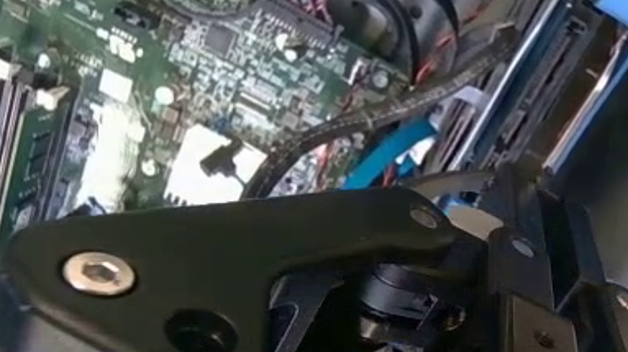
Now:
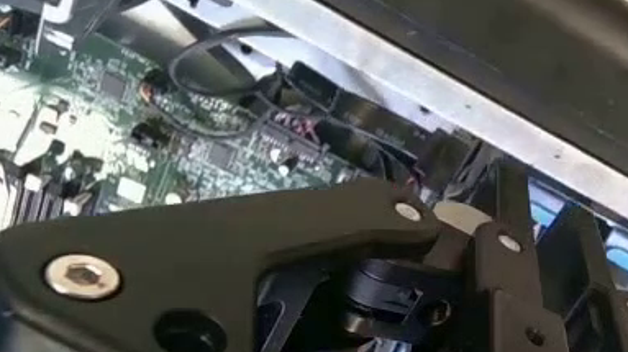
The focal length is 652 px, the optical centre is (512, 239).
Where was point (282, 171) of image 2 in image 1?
[289, 58]
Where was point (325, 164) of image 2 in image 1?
[338, 52]
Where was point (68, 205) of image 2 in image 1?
[41, 96]
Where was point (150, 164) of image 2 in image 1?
[136, 53]
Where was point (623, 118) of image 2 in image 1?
out of view
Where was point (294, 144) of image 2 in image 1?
[303, 25]
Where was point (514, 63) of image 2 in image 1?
out of view
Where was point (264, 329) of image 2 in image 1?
on the gripper
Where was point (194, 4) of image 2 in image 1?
out of view
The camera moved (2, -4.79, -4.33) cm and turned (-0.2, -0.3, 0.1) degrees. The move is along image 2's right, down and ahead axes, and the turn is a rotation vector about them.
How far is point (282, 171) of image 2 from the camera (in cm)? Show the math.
Same point in image 1: (289, 58)
Lens distortion: small
Without the rotation = (289, 58) rotated by (0.2, 0.3, -0.1) degrees = (292, 56)
Parallax in y = 56 - 171 = -115 px
Pixels from centre = 56 - 239 = -183 px
Depth = (focal length · move down - pixels from centre · move ahead) / parallax = (652 · (-4.79) - (-183) · (-4.33)) / (-115) = (-3123.08 - 792.39) / (-115) = -3915.47 / (-115) = 34.0 cm
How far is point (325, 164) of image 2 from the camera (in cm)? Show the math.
Same point in image 1: (338, 52)
Lens distortion: small
Without the rotation = (338, 52) rotated by (0.2, 0.3, -0.1) degrees = (341, 50)
Parallax in y = 50 - 164 = -114 px
Pixels from centre = 50 - 239 = -189 px
Depth = (focal length · move down - pixels from centre · move ahead) / parallax = (652 · (-4.79) - (-189) · (-4.33)) / (-114) = (-3123.08 - 818.37) / (-114) = -3941.45 / (-114) = 34.6 cm
